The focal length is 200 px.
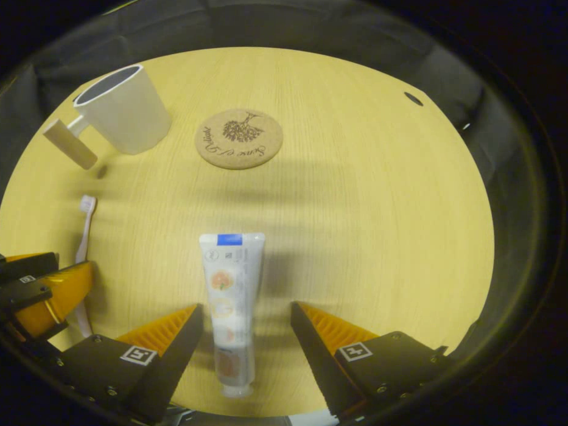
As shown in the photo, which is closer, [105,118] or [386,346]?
[386,346]

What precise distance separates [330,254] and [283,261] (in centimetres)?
4.4

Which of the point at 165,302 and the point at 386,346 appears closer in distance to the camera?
the point at 386,346

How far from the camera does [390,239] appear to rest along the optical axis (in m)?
0.19

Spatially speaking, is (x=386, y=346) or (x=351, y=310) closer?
(x=386, y=346)

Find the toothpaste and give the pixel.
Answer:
(231,294)

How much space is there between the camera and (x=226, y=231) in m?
0.17

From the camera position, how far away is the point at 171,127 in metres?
0.21

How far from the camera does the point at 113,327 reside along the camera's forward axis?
0.12 meters

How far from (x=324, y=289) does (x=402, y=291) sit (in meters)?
0.10

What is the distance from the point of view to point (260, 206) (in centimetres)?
18.3

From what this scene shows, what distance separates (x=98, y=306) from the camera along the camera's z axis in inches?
4.79

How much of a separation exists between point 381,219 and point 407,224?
0.129ft

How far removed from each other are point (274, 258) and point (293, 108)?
0.22 meters

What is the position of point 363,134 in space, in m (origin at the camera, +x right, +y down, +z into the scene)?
(0.110, -0.118, 0.235)

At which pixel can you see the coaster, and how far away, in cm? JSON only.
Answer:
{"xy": [238, 138], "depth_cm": 20.4}

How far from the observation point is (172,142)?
7.84 inches

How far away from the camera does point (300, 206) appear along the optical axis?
0.19 meters

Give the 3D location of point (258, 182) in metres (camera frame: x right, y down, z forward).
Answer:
(-0.024, -0.033, 0.191)
